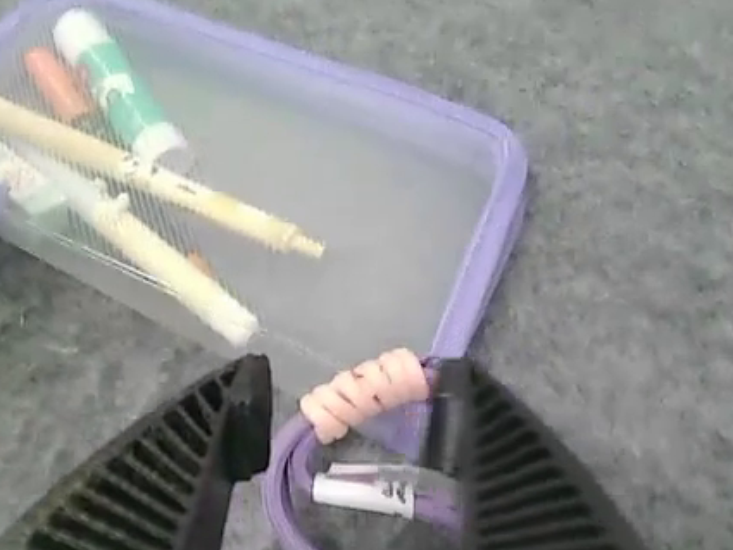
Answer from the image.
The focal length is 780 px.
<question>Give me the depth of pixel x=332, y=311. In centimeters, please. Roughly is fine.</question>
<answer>27cm</answer>
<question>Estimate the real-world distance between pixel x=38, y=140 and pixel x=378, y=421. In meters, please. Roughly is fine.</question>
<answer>0.16m</answer>
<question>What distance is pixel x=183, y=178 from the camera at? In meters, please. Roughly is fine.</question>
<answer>0.29m</answer>
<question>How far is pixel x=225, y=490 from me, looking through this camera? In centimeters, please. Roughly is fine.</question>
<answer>11cm</answer>
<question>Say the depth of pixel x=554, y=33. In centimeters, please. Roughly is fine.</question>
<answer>37cm</answer>
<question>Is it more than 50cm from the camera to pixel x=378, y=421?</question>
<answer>no</answer>
